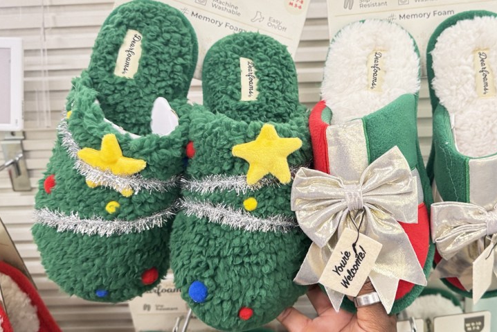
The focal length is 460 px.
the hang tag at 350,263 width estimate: 3 centimeters.
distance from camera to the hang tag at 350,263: 38 centimeters.
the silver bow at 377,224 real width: 13 centimeters.
